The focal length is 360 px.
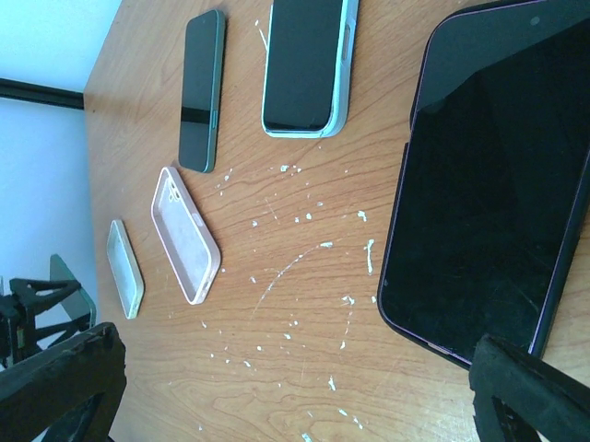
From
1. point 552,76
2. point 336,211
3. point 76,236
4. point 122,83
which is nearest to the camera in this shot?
point 552,76

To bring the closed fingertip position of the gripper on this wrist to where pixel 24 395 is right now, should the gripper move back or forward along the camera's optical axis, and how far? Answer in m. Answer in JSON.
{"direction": "back", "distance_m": 0.034}

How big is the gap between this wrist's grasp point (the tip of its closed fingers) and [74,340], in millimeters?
53

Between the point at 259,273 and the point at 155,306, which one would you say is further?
the point at 155,306

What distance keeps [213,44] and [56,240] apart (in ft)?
2.093

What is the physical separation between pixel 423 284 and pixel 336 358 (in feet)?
0.294

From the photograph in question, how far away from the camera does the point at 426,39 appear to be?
0.179 meters

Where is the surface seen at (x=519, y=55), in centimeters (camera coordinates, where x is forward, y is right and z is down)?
(13.8, 8.7, -6.3)

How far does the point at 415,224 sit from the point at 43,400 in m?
0.151

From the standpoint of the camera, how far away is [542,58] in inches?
5.20

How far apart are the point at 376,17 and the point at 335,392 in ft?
0.746

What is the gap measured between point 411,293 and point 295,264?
3.96 inches

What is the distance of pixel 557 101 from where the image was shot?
129mm

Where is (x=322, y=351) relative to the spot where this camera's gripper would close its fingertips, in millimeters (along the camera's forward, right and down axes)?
(143, 17, 55)

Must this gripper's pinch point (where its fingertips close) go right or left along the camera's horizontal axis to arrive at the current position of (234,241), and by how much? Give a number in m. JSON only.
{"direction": "left", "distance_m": 0.054}

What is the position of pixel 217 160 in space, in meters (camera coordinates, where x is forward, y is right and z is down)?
(0.338, -0.073, -0.055)

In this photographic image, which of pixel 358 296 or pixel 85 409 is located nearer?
pixel 85 409

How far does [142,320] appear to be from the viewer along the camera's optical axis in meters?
0.508

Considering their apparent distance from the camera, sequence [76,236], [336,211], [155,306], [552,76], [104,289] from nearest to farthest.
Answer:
[552,76] → [336,211] → [155,306] → [104,289] → [76,236]

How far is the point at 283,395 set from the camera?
27.0 cm

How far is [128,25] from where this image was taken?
0.535 meters

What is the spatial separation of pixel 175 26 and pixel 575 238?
1.408 feet

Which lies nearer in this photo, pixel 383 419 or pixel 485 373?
pixel 485 373

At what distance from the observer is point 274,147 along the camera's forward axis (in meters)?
0.273

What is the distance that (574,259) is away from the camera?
135mm

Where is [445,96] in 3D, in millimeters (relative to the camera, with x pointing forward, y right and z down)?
(160, 67, -55)

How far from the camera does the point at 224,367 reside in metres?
0.336
